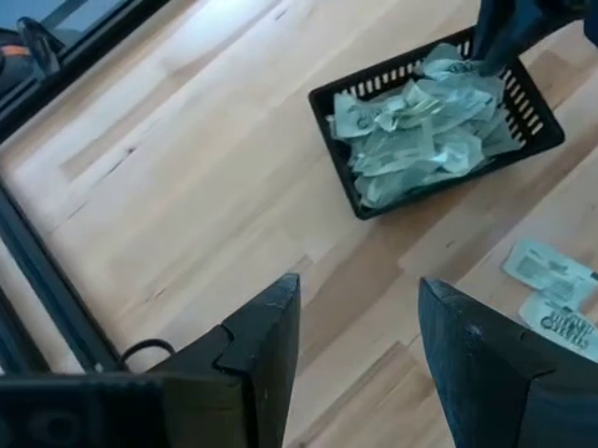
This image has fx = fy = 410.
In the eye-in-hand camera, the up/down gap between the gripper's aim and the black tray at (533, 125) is 2.6 centimeters up.
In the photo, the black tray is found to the right of the gripper.
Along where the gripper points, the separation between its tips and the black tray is 20.9 centimeters.
